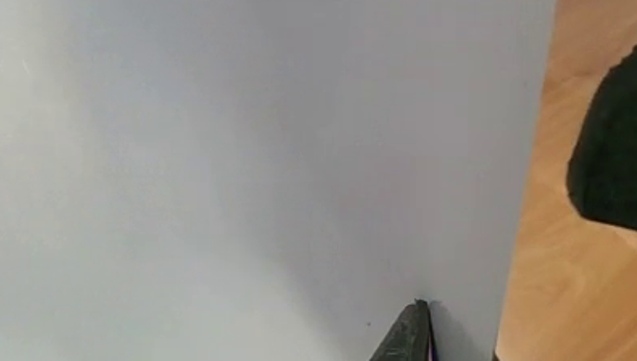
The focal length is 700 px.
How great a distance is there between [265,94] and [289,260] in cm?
5.5

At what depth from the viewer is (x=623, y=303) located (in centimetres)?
29.5

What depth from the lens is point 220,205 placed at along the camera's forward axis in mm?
228

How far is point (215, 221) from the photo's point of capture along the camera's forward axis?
0.23 metres

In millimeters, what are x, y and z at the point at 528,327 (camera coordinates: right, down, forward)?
(88, 62, 281)

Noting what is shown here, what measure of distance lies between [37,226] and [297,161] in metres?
0.08

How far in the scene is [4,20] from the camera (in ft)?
0.66

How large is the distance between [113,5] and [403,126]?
0.304 ft

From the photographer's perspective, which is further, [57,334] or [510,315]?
[510,315]

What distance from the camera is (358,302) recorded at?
24.6 centimetres

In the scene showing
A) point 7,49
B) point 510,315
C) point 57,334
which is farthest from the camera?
point 510,315

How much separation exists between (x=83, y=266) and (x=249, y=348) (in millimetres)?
60

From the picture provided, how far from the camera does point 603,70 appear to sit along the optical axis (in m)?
0.26

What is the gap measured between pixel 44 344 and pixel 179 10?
107 mm

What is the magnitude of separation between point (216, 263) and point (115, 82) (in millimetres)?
63

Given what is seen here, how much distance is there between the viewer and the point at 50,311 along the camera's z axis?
22.2cm

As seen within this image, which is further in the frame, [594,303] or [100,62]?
[594,303]

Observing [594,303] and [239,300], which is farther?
[594,303]

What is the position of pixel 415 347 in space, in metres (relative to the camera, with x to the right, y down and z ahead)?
(0.016, 0.028, 0.113)

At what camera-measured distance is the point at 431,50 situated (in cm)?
23.3

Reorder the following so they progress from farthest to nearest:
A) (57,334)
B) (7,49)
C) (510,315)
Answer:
(510,315) > (57,334) > (7,49)

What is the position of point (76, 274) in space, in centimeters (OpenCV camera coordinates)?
(-7.1, 2.9, 22.1)

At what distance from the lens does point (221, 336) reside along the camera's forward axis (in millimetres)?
239
